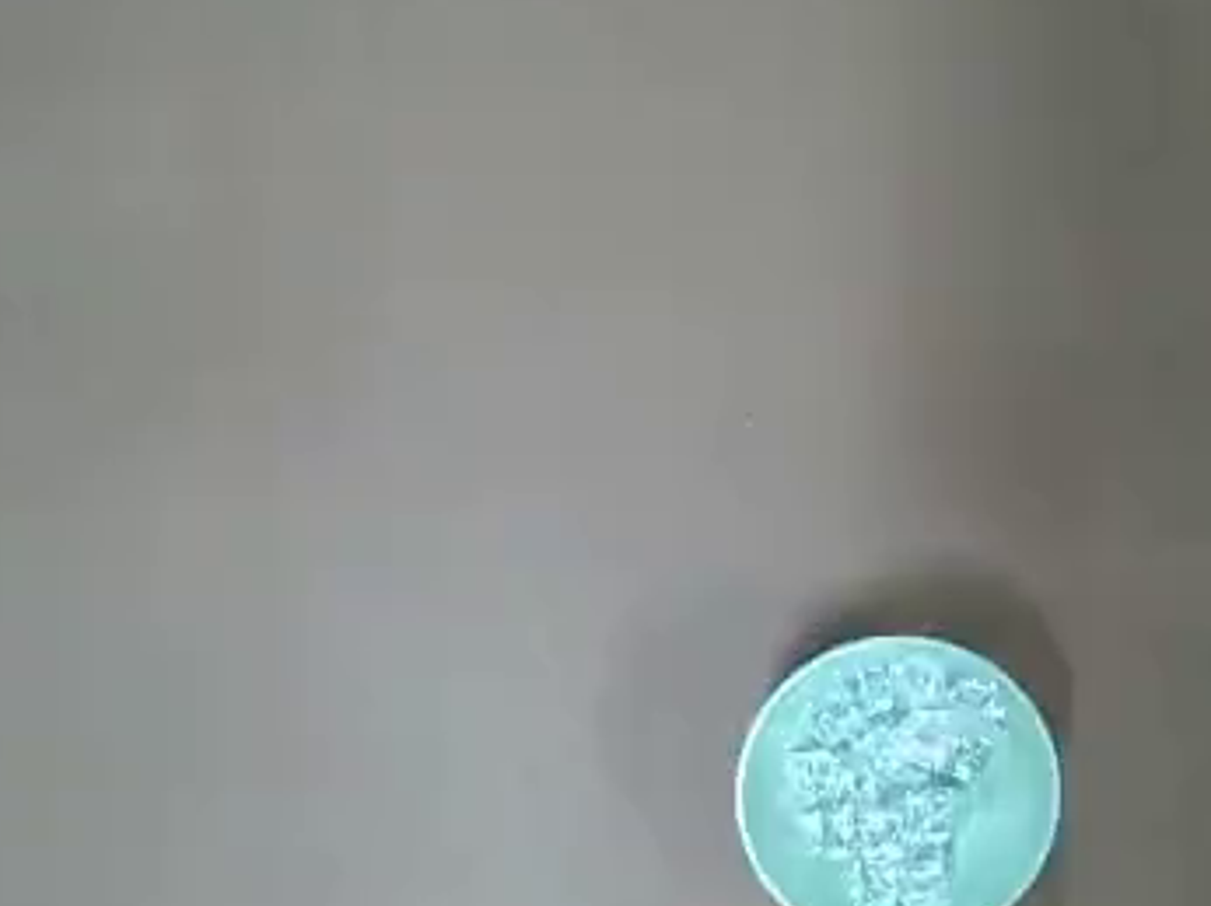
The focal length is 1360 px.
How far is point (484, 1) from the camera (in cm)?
59.2
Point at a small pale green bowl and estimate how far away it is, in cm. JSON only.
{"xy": [1006, 844], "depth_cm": 59.6}
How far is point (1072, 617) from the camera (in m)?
0.617
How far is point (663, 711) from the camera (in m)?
0.620
